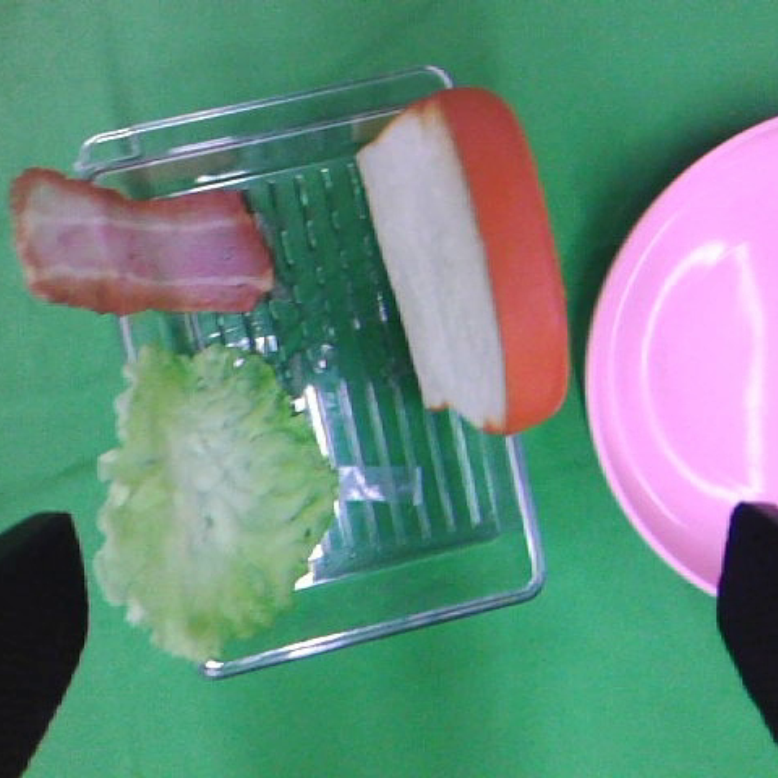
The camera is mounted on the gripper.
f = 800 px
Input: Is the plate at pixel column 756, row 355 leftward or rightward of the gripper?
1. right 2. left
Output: 1
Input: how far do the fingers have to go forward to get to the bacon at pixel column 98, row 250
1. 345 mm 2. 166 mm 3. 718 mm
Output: 2
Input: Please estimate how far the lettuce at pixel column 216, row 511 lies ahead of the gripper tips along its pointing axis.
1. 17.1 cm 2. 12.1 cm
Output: 1
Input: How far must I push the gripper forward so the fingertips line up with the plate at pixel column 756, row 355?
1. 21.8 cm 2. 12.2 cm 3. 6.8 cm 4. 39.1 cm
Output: 1
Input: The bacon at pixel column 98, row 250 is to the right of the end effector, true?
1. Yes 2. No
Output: 2
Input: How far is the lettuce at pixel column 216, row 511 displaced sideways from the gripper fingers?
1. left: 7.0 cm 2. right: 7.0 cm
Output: 1
